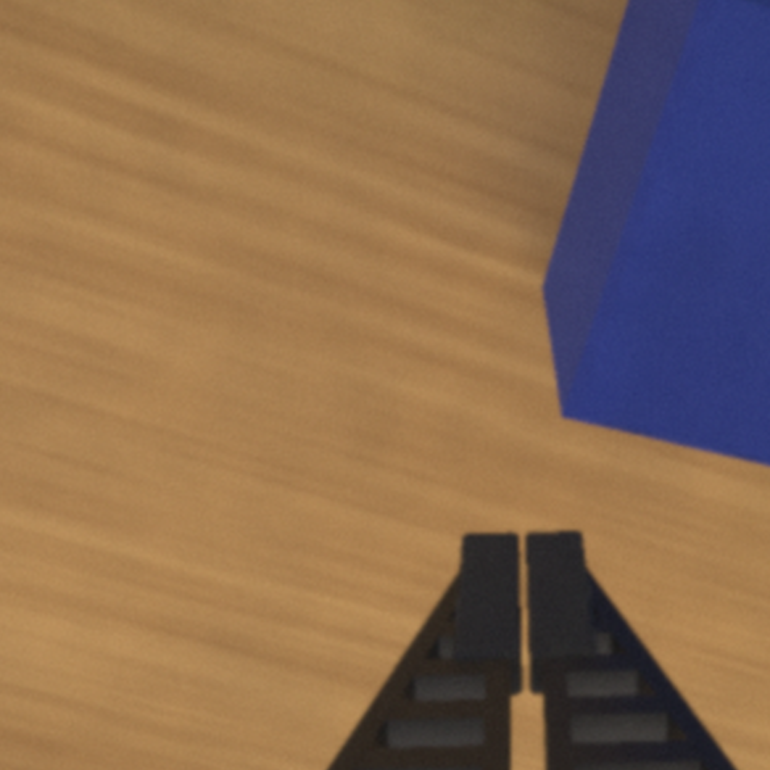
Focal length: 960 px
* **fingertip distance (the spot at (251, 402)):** 7.3 cm
